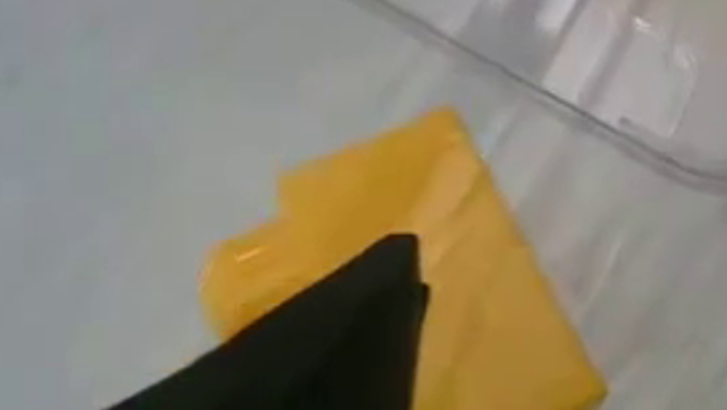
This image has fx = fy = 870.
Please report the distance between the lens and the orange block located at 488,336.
16.0 cm from the camera.
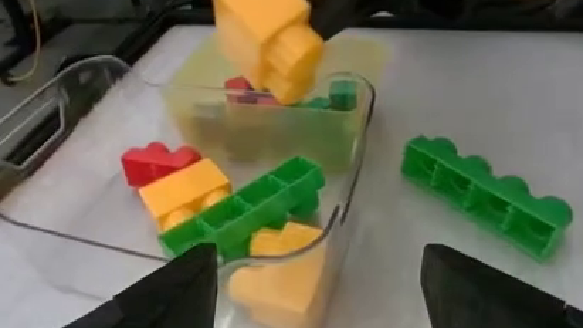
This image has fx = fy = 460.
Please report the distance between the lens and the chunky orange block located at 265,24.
24.8 cm from the camera.
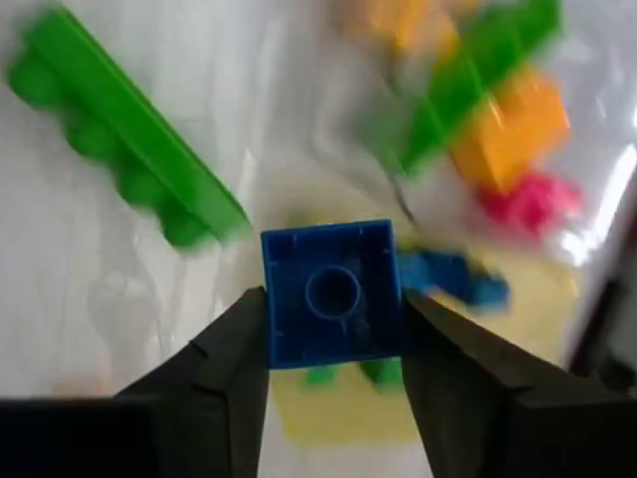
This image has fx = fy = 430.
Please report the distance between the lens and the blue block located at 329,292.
10.1 cm from the camera.
